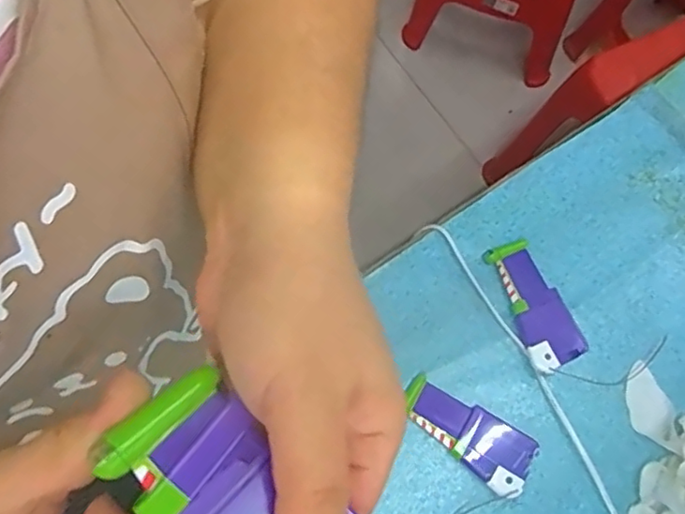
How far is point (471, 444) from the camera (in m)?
0.496
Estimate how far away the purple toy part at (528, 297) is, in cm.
53.5
